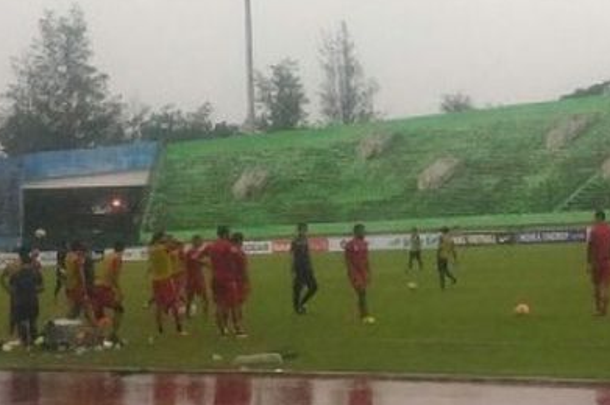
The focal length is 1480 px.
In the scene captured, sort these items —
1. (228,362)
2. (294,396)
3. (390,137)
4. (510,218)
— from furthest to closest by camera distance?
(390,137)
(510,218)
(228,362)
(294,396)

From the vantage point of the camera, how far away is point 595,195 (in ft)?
211

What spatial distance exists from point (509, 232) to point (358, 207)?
14006mm

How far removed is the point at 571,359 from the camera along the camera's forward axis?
57.8 feet

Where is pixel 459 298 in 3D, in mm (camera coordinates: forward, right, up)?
(29080, 3042, -1891)

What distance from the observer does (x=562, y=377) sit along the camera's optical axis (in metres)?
15.8

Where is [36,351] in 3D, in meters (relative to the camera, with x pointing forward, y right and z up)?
(22.80, -4.09, -2.27)

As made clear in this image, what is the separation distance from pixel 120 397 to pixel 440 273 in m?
17.5

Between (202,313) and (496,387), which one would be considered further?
(202,313)

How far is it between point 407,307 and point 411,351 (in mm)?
7831

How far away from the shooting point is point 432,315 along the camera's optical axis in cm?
2527

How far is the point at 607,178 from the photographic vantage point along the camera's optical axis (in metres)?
64.8

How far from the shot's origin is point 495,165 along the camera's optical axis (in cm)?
7024

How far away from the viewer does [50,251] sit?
71842mm

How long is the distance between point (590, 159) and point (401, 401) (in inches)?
2117

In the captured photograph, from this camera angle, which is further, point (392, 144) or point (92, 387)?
point (392, 144)

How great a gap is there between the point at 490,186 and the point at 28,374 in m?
50.3

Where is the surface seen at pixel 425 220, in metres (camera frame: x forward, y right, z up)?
(67.49, 5.49, -0.82)

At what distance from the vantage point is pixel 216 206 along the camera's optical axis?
76.5m

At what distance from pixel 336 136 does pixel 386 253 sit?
75.1ft

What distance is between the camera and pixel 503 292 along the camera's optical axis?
98.7 feet

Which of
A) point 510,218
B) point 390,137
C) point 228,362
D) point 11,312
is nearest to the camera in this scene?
point 228,362
